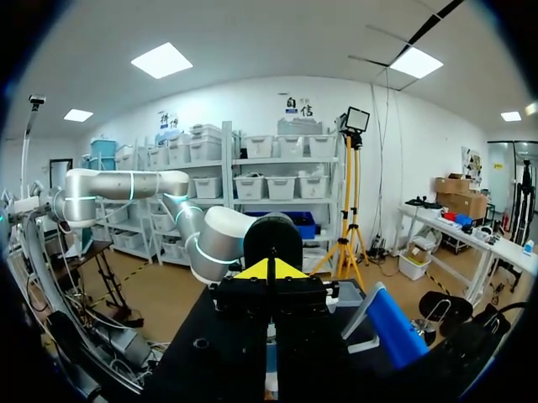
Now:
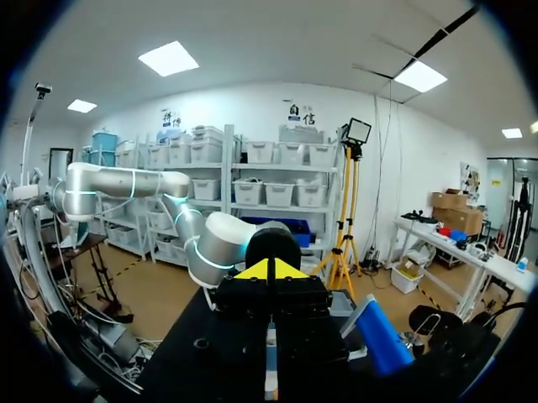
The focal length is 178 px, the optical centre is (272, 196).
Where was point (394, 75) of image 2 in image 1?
[390, 62]
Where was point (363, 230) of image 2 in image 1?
[368, 219]
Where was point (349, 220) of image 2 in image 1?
[353, 209]
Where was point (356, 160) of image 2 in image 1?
[356, 149]
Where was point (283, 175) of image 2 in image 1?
[284, 168]
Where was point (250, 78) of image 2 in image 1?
[244, 74]
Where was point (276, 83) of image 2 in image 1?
[271, 77]
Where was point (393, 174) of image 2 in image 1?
[395, 161]
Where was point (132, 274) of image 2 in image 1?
[139, 278]
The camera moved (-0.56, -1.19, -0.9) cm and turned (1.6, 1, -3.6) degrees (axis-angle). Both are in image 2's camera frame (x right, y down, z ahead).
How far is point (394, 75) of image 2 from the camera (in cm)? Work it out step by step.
Match in image 1: (390, 62)
Lens distortion: too large to triangulate
Estimated depth ≈ 142.6 cm
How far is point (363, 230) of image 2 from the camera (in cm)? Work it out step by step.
Match in image 1: (368, 219)
Lens distortion: too large to triangulate
Estimated depth ≈ 233.1 cm
